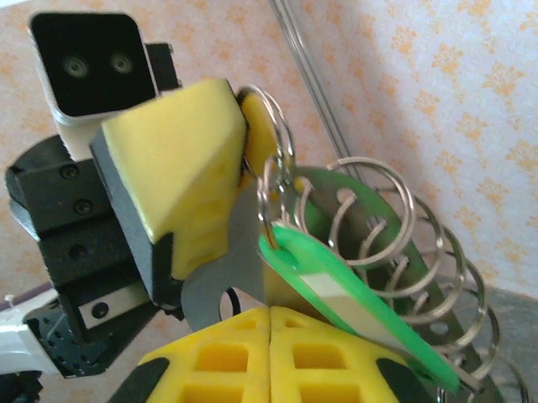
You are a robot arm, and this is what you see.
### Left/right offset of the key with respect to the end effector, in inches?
0.6 inches right

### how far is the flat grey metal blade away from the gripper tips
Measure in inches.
0.8 inches

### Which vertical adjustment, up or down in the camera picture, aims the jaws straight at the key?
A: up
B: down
A: up

